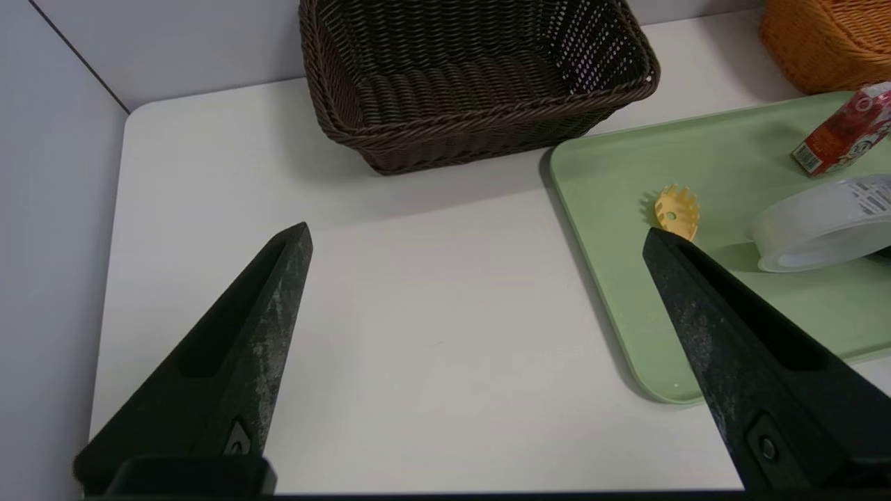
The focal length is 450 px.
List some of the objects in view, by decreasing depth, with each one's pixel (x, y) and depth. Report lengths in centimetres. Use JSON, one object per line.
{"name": "dark brown wicker basket", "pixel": [408, 85], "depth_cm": 49.9}
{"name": "green tray", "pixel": [738, 164], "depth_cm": 46.1}
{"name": "orange wicker basket", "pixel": [820, 46], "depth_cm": 46.1}
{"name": "yellow plastic object", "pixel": [676, 209], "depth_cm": 42.6}
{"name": "red drink carton", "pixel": [864, 120], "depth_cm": 39.4}
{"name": "clear tape roll", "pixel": [828, 224], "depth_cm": 32.9}

